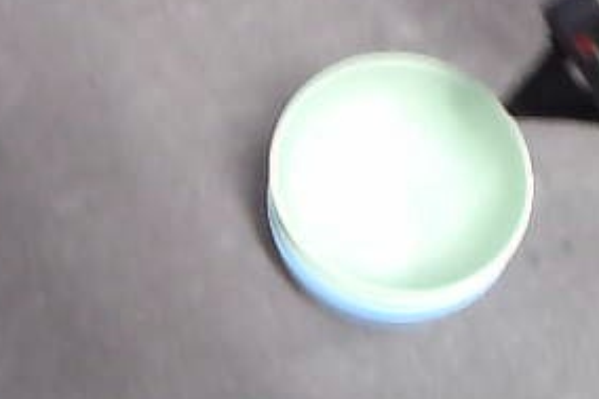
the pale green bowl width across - 0.143 meters
